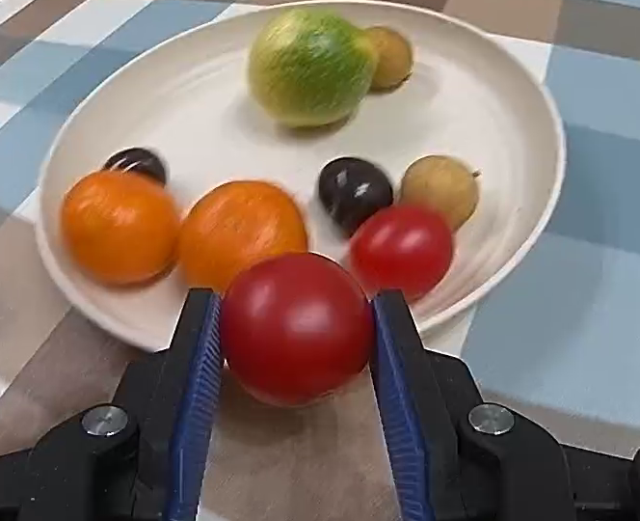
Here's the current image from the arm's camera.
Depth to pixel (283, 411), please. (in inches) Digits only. 6.8
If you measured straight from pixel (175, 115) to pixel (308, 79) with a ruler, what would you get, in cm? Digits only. 8.1
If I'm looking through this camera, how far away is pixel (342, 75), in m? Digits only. 0.215
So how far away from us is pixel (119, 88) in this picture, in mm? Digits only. 251
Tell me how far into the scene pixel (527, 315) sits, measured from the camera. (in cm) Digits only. 18.1
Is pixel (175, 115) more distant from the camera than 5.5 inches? Yep.
